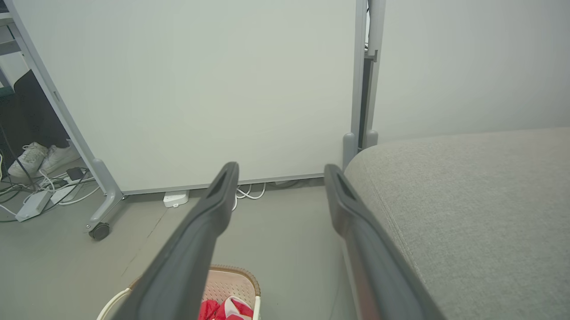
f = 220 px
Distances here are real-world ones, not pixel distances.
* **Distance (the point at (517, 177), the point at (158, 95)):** 87.3 centimeters
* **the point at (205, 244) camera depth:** 7.1 centimeters
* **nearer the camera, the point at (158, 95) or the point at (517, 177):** The point at (517, 177)
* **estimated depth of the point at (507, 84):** 65.7 centimeters
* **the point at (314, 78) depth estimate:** 66.9 centimeters
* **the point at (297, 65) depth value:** 65.0 centimeters
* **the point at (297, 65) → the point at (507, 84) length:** 67.8 centimeters
